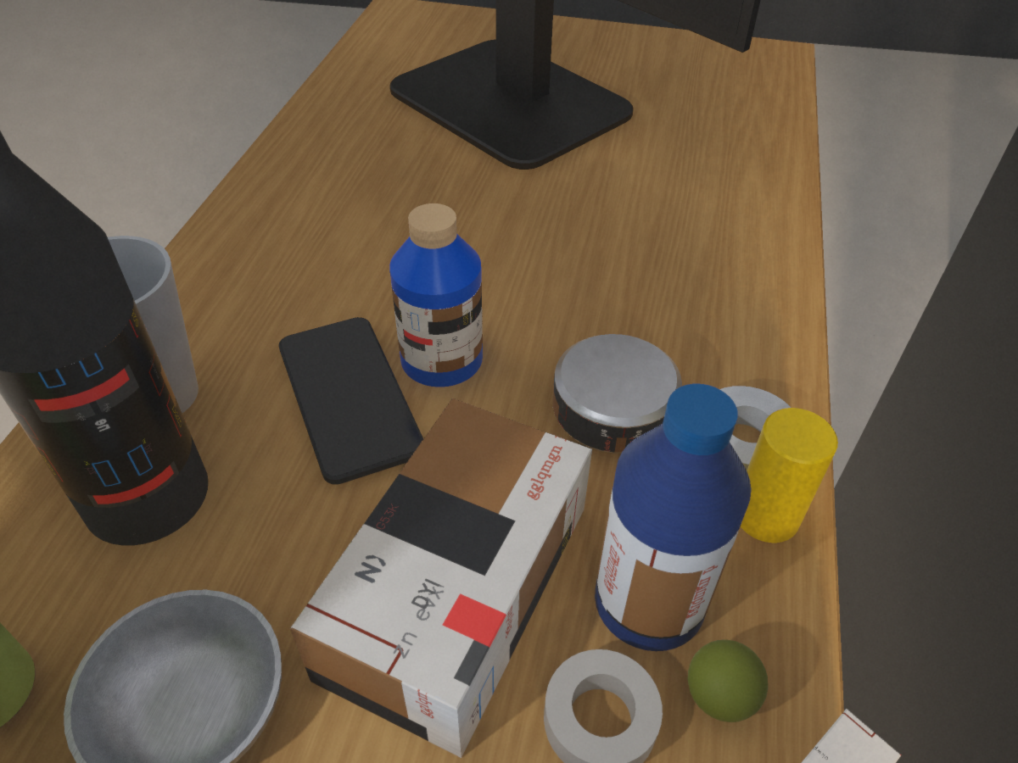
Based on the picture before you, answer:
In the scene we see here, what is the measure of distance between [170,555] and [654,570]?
0.943 feet

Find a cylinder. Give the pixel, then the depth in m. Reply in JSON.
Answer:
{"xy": [786, 472], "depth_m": 0.454}

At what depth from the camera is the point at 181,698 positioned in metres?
0.43

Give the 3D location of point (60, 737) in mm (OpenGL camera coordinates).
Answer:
(-227, -181, -420)

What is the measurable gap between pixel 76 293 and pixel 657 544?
28.8 cm

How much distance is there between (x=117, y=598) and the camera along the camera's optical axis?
473mm

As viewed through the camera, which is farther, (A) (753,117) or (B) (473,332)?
(A) (753,117)

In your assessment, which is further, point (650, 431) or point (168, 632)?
point (168, 632)

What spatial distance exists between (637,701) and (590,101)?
24.58 inches

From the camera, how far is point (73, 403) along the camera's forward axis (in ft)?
1.33

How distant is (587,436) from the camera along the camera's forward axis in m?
0.54

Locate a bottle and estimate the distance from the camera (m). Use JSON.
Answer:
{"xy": [672, 521], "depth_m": 0.370}

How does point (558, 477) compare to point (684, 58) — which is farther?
point (684, 58)

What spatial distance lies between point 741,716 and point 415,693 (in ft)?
0.53

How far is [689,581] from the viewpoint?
0.40 meters

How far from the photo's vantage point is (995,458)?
0.90 meters

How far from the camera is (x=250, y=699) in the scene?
1.404 ft

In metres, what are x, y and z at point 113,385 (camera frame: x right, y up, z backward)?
(-0.198, -0.002, -0.414)

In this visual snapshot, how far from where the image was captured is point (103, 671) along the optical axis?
42.4 cm
